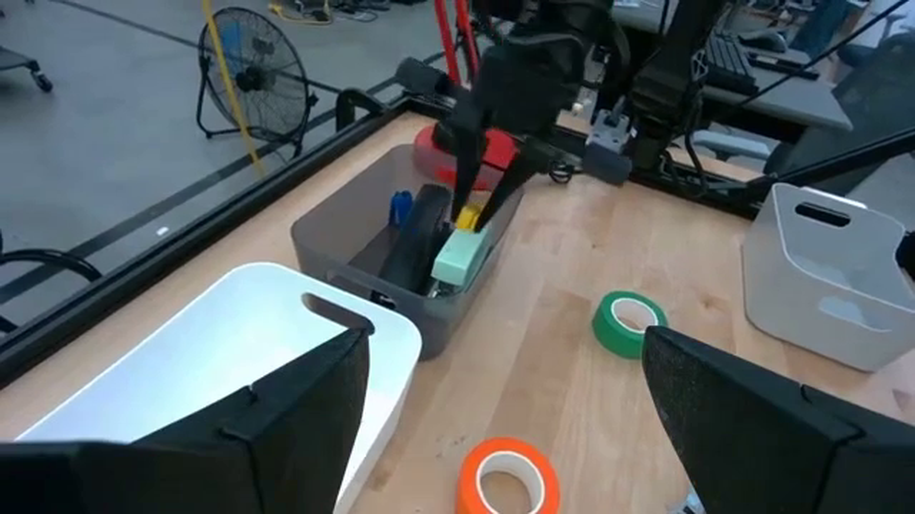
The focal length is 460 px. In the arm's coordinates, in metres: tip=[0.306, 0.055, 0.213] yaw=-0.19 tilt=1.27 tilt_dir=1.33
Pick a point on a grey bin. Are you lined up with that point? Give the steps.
Grey bin: pixel (340, 239)
Going straight down, the gripper lands: below the image
Offset right in the image ≈ -0.093 m
Offset up in the image ≈ 0.265 m
Image right, in the arm's axes = (cos(yaw), sin(yaw)) = (cos(-0.19), sin(-0.19)) = (0.982, -0.189)
Image up, in the arm's axes = (-sin(yaw), cos(yaw)) = (0.189, 0.982)
Move = offset right × image right + offset up × image up = -0.093 × (0.982, -0.189) + 0.265 × (0.189, 0.982) = (-0.041, 0.278) m
Goal = tip + move = (0.306, 0.055) + (-0.041, 0.278) = (0.265, 0.333) m
Length of the move = √((-0.041)² + 0.278²) = 0.281 m
Lined up (within 0.02 m)? 0.281 ≥ 0.02, so no
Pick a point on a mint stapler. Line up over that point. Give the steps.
Mint stapler: pixel (461, 256)
Going straight down, the gripper lands: below the image
Offset right in the image ≈ 0.012 m
Offset up in the image ≈ 0.231 m
Image right, in the arm's axes = (cos(yaw), sin(yaw)) = (cos(-0.19), sin(-0.19)) = (0.982, -0.189)
Image up, in the arm's axes = (-sin(yaw), cos(yaw)) = (0.189, 0.982)
Move = offset right × image right + offset up × image up = 0.012 × (0.982, -0.189) + 0.231 × (0.189, 0.982) = (0.055, 0.225) m
Goal = tip + move = (0.306, 0.055) + (0.055, 0.225) = (0.361, 0.280) m
Length of the move = √(0.055² + 0.225²) = 0.232 m
Lined up to begin with (within 0.02 m)? 0.232 ≥ 0.02, so no
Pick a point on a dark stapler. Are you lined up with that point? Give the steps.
Dark stapler: pixel (412, 256)
Going straight down, the gripper lands: below the image
Offset right in the image ≈ -0.028 m
Offset up in the image ≈ 0.240 m
Image right, in the arm's axes = (cos(yaw), sin(yaw)) = (cos(-0.19), sin(-0.19)) = (0.982, -0.189)
Image up, in the arm's axes = (-sin(yaw), cos(yaw)) = (0.189, 0.982)
Move = offset right × image right + offset up × image up = -0.028 × (0.982, -0.189) + 0.240 × (0.189, 0.982) = (0.018, 0.241) m
Goal = tip + move = (0.306, 0.055) + (0.018, 0.241) = (0.324, 0.296) m
Length of the move = √(0.018² + 0.241²) = 0.242 m
Lined up (within 0.02 m)? 0.242 ≥ 0.02, so no
